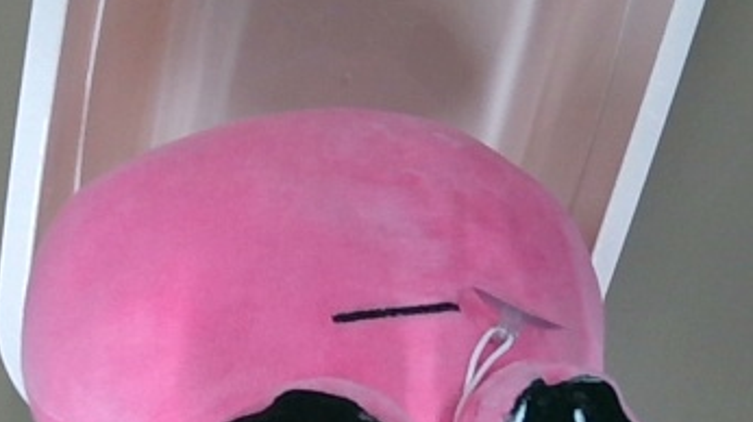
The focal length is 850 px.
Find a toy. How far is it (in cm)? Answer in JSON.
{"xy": [307, 320], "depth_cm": 21.2}
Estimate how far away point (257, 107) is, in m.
0.452
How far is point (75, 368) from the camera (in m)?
0.222
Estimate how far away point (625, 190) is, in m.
0.334
